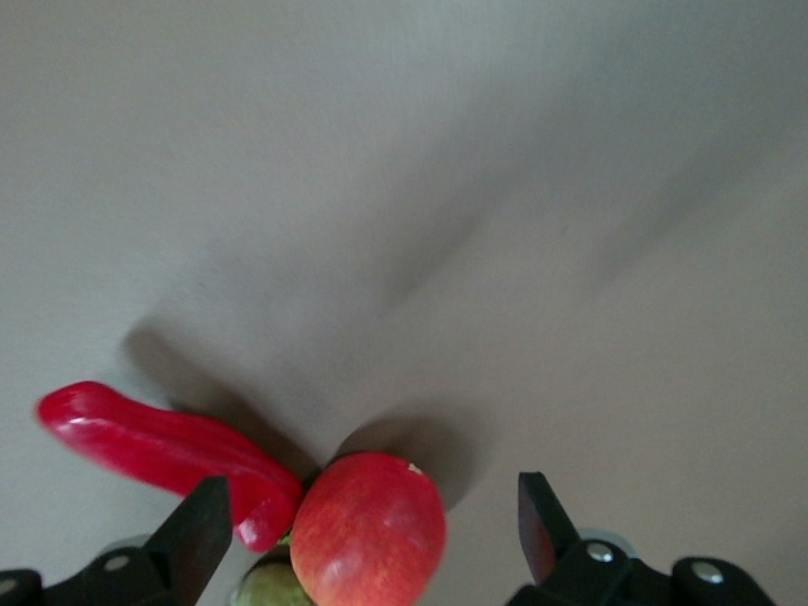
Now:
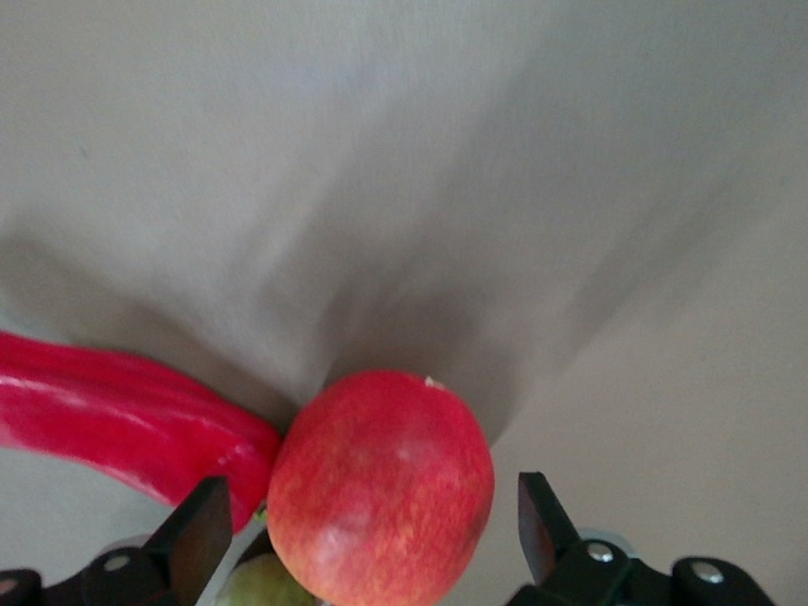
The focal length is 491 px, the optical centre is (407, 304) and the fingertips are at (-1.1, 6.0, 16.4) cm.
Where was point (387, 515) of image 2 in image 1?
[372, 561]
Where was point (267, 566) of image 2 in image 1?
[277, 572]
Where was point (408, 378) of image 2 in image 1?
[398, 463]
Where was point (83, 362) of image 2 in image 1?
[180, 425]
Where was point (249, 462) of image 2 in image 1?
[281, 505]
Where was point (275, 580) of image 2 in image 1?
[284, 585]
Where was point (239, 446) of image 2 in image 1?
[276, 493]
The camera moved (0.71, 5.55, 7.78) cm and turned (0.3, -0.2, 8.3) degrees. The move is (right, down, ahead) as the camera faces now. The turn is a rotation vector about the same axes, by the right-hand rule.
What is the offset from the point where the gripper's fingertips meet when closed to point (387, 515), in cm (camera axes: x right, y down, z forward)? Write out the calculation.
Same point in image 1: (372, 561)
Lens distortion: small
Without the rotation = (372, 561) rotated by (-0.3, 0.2, -8.3) degrees = (411, 566)
Shift in y = 566 − 515 = 51 px
Pixels from centre = 566 − 304 = 262 px
Depth = (focal length × move down − pixels from centre × move ahead) ÷ shift = (491 × 5.55 − 262 × 7.78) ÷ 51 = (2725.05 − 2038.36) ÷ 51 = 686.69 ÷ 51 = 13.5 cm
Right of the camera = (x − centre x) × depth ÷ focal length = (387 − 407) × 13.5 ÷ 491 = -0.5 cm
Down from the camera = (y − centre y) × depth ÷ focal length = (515 − 304) × 13.5 ÷ 491 = 5.8 cm
From the fingertips = (right, down, depth) − fingertips = (-0.5, 5.8, 13.5) − (-1.1, 6.0, 16.4) = (0.6, -0.2, -2.9) cm
Between the fingers? maybe
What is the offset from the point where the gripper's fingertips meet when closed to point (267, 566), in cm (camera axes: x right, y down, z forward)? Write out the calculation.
Same point in image 1: (277, 572)
Lens distortion: small
Without the rotation = (277, 572) rotated by (-0.3, 0.2, -8.3) degrees = (319, 591)
Shift in x = 319 − 267 = 52 px
Pixels from centre = 319 − 407 = -88 px
Depth = (focal length × move right − pixels from centre × move ahead) ÷ shift = (491 × 0.71 − (-88) × 7.78) ÷ 52 = (348.61 − (-684.64)) ÷ 52 = 1033.25 ÷ 52 = 19.9 cm
Right of the camera = (x − centre x) × depth ÷ focal length = (267 − 407) × 19.9 ÷ 491 = -5.7 cm
Down from the camera = (y − centre y) × depth ÷ focal length = (566 − 304) × 19.9 ÷ 491 = 10.6 cm
From the fingertips = (right, down, depth) − fingertips = (-5.7, 10.6, 19.9) − (-1.1, 6.0, 16.4) = (-4.6, 4.6, 3.5) cm
Between the fingers? no
